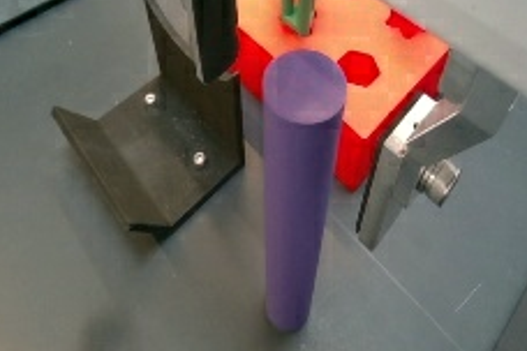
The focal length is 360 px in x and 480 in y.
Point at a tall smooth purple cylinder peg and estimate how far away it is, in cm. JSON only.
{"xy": [306, 91], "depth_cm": 13.4}
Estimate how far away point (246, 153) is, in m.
0.318
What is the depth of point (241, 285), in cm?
26.3
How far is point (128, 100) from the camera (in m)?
0.338
